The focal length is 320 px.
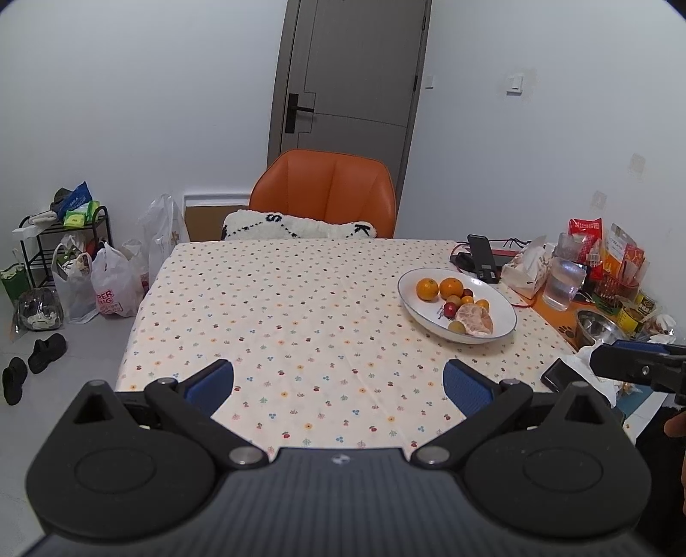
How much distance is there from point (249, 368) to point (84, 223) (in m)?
1.683

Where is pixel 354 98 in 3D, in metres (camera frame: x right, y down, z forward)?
(0.080, -1.109, 1.647)

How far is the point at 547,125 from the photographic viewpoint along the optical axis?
3.007 feet

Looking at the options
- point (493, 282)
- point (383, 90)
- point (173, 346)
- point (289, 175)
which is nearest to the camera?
point (173, 346)

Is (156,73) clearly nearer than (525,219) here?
No

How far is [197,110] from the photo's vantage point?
1.435 meters

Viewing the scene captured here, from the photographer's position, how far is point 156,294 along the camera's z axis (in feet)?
1.476

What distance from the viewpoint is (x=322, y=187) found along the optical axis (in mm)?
1023

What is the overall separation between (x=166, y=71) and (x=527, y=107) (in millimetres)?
1791

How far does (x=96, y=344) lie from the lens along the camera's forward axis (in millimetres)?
1217

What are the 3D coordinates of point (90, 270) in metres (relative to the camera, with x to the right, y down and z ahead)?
(-1.251, -0.081, 1.234)

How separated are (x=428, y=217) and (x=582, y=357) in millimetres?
1478

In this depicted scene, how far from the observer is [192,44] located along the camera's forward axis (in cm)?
121.4

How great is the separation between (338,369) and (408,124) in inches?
74.32

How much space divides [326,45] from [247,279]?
1.628m

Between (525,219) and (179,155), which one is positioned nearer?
(525,219)

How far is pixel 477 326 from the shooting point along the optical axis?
445mm

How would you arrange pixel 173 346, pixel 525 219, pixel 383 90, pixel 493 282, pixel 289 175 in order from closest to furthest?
pixel 173 346, pixel 493 282, pixel 289 175, pixel 525 219, pixel 383 90

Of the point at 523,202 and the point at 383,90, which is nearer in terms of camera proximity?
the point at 523,202

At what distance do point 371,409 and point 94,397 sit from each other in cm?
29.8

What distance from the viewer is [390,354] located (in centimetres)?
41.3

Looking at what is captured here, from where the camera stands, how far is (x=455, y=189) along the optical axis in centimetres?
152.5

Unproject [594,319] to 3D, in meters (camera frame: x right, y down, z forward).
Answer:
(0.514, 0.068, 0.491)
